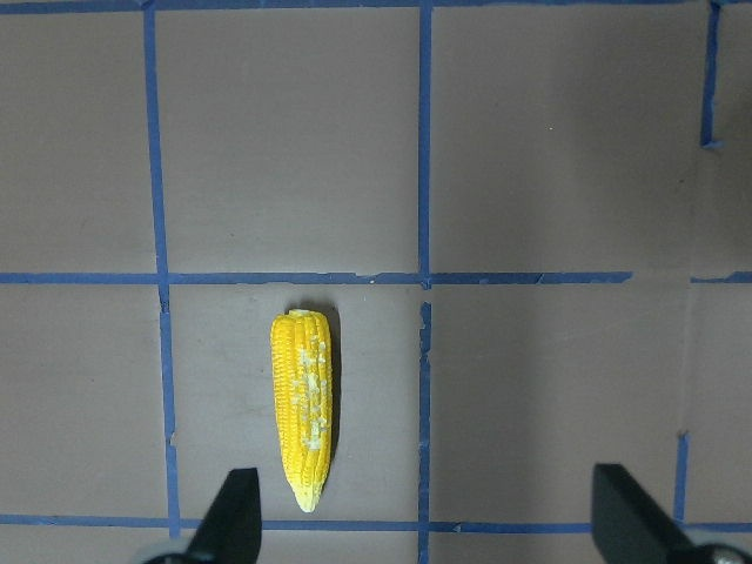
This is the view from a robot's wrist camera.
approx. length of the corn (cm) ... 18.2
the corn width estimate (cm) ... 4.7
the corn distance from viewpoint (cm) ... 45.4
